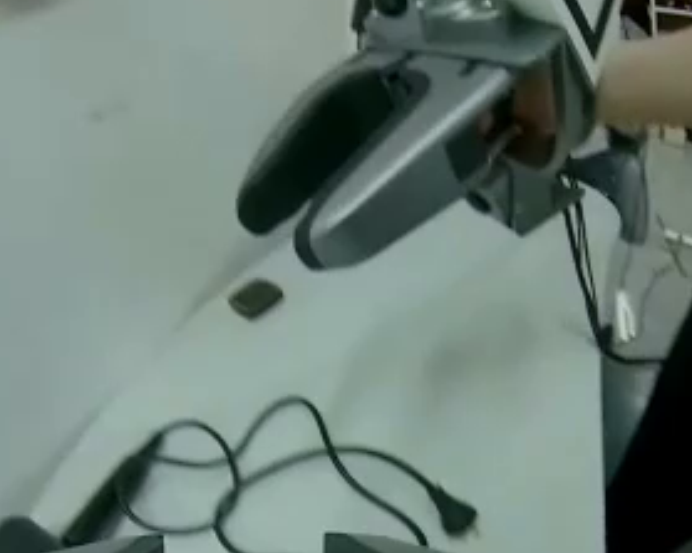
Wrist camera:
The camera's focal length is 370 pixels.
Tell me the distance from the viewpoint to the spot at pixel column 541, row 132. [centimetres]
16.4cm
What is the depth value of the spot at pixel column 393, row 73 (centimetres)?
17.5cm
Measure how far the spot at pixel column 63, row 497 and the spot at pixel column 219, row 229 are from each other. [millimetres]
475mm
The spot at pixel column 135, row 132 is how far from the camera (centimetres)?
46.5cm
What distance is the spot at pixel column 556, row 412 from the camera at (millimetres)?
320mm
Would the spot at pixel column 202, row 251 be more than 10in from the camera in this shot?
Yep
